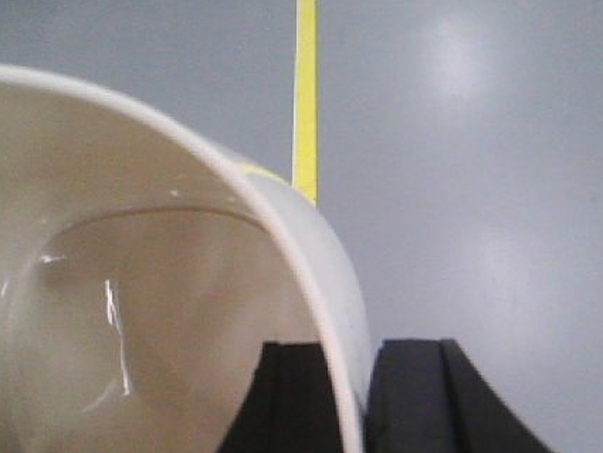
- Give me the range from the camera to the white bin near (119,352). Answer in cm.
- The white bin near (119,352) sits about 21.3 cm away.
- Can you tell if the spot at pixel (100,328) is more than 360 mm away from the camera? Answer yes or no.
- No.
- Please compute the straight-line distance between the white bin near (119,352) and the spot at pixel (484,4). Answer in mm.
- Close to 1889 mm.
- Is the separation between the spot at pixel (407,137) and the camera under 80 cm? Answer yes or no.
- No.
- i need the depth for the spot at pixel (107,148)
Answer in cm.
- Depth: 16.2 cm.
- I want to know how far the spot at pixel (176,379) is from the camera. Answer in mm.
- About 215 mm from the camera.
